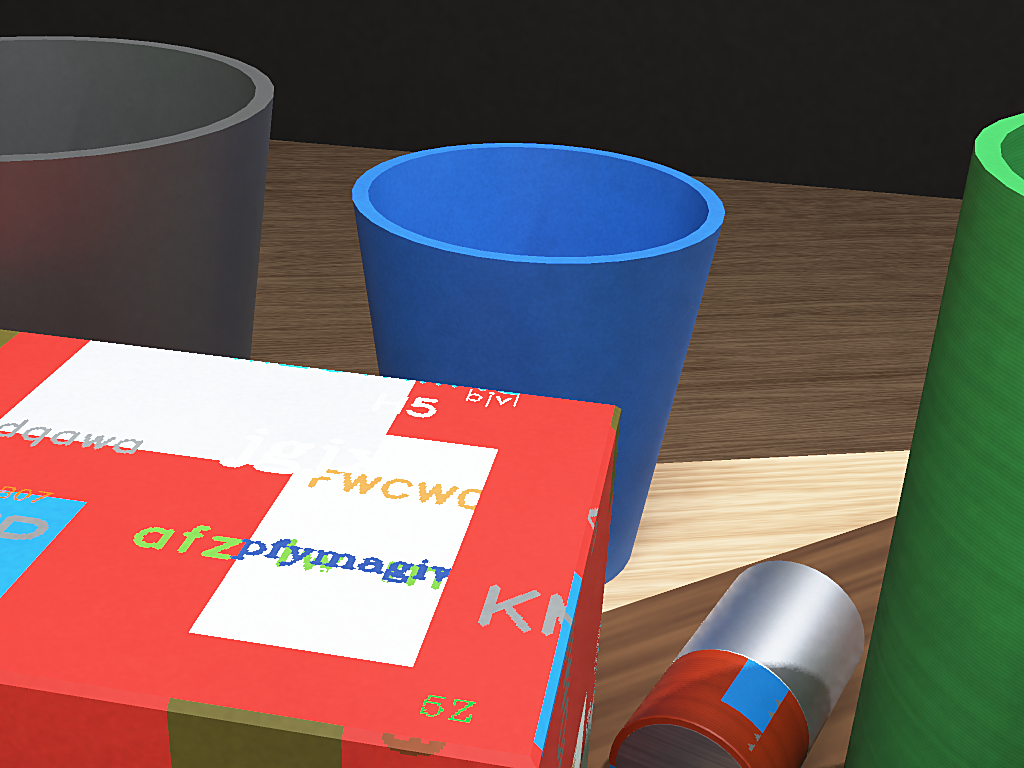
Range to the cup at column 538, row 301?
(a) 1.063 m (b) 2.322 m (c) 0.223 m (d) 0.487 m
c
How much distance separates the camera from the battery at column 750, row 677?
(a) 0.460 m (b) 0.306 m (c) 0.204 m (d) 0.690 m
c
Distance of point column 1006, row 61 from camera < 1.5 m?
(a) Yes (b) No
b
distance from camera to point column 41, row 695?
(a) 0.114 m (b) 0.053 m (c) 0.025 m (d) 0.246 m
a
